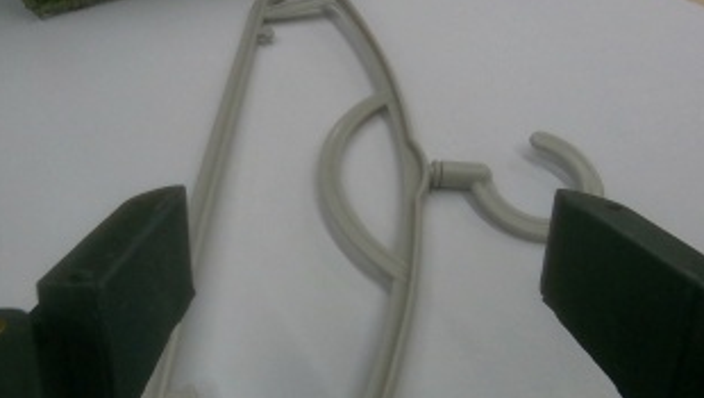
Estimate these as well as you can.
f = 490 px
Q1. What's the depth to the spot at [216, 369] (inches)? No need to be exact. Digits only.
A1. 7

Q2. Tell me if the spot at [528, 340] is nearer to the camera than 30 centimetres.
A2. yes

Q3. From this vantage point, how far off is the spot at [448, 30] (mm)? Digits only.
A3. 331

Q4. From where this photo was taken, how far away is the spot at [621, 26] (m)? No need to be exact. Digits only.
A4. 0.35

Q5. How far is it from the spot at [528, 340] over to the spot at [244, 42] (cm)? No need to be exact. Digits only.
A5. 23

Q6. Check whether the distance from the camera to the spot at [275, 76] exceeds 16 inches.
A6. no

